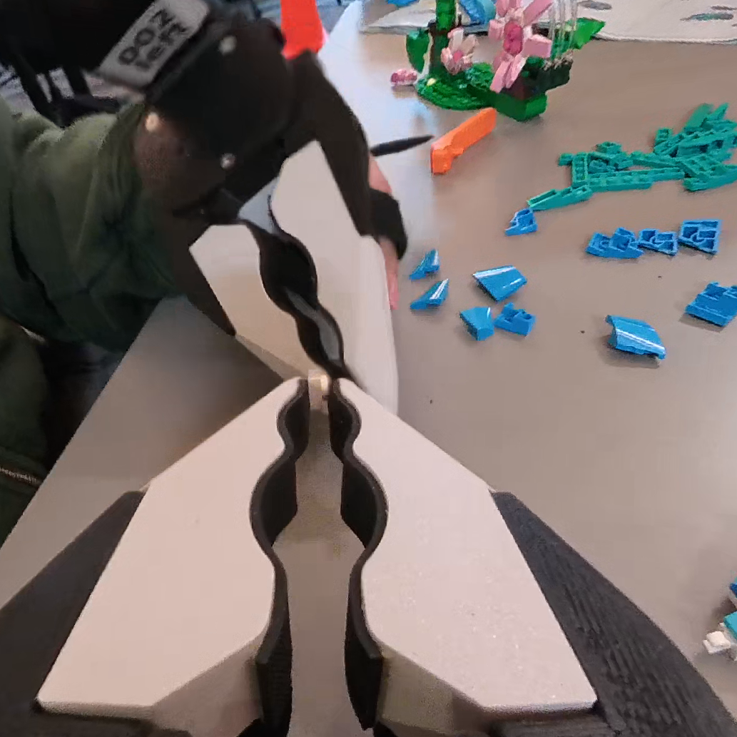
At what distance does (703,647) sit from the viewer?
0.155 m

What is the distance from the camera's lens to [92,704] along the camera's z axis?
58 millimetres

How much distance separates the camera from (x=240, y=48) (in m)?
0.219

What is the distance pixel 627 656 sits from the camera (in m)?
0.068

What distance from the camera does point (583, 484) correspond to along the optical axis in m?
0.200

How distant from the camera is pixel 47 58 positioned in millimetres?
178

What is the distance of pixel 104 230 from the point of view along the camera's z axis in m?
0.322

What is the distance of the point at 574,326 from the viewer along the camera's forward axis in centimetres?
26.3

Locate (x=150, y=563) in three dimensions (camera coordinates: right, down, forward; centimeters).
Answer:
(-3.2, 2.9, 7.7)

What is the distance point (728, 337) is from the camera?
0.245 metres
